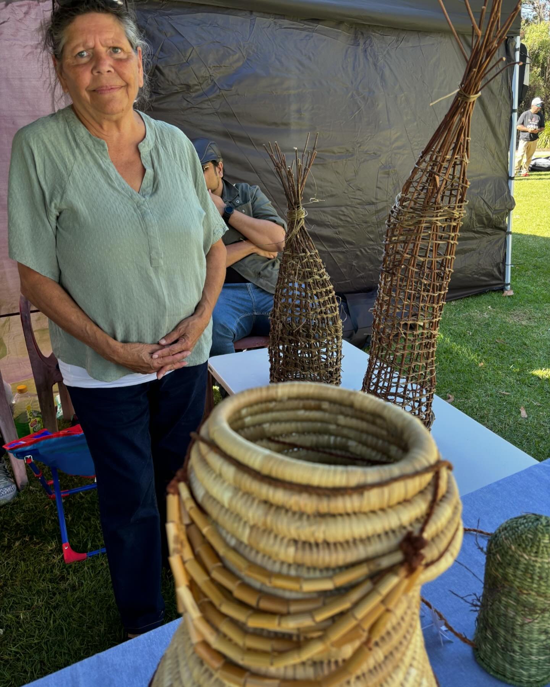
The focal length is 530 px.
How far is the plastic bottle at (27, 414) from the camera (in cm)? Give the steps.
Endpoints: (20, 384), (31, 434)
True size: about 28.9 cm
Apparent size = sqrt((31 - 20)^2 + (434 - 384)^2) = 51 px
Distance from the camera = focal length * true size / apparent size = 530 * 28.9 / 51 = 300.3 cm
